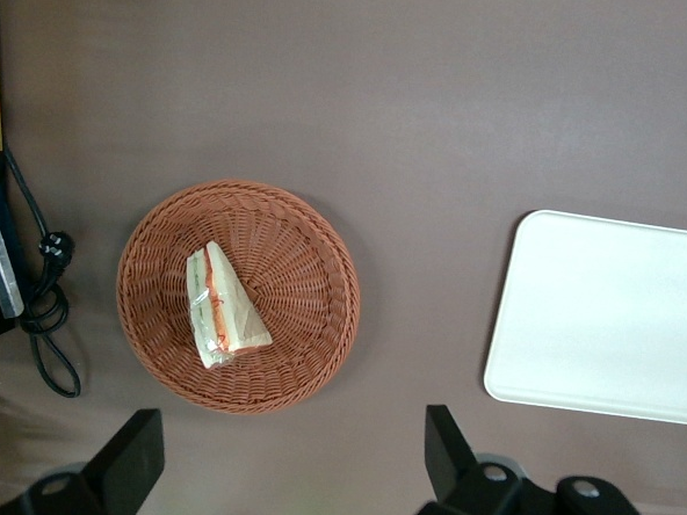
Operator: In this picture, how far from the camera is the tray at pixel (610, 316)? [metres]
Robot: 0.588
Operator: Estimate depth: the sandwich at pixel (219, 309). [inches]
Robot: 19.6
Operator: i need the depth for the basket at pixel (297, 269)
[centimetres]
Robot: 56.9
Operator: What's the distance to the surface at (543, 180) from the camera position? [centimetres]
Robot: 55.6
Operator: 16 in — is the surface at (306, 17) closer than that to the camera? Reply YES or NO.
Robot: NO
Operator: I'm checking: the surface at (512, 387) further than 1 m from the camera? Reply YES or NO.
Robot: NO
